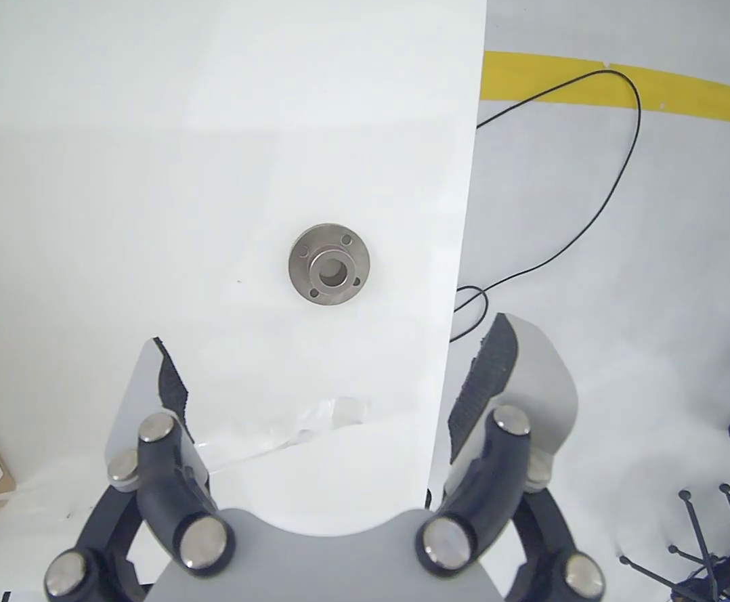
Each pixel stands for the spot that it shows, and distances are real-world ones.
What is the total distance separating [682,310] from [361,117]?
1536 millimetres

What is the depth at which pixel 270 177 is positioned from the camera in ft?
0.643

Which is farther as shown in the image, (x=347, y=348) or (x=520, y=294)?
(x=520, y=294)

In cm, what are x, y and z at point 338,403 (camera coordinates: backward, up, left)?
(-27.4, -9.0, 2.6)

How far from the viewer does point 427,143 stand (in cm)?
20.9

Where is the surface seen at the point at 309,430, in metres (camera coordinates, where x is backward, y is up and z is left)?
(-0.278, -0.116, 0.051)

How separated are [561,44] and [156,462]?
1.127 m

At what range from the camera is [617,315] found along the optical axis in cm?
113.4

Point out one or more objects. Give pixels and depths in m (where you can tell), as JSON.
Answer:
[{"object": "small round metal flange", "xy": [330, 271], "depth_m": 0.215}, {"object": "black cable", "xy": [596, 218]}]

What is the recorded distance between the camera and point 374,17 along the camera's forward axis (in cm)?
17.4

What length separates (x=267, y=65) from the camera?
17.2cm

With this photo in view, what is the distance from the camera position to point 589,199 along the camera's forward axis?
0.971 m

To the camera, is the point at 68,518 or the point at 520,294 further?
the point at 520,294

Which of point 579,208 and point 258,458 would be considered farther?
point 579,208

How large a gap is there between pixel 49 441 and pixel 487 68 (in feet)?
3.369

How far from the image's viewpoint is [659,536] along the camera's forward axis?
1.670 m

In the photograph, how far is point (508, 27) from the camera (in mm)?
757

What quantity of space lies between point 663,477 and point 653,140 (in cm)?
150.1
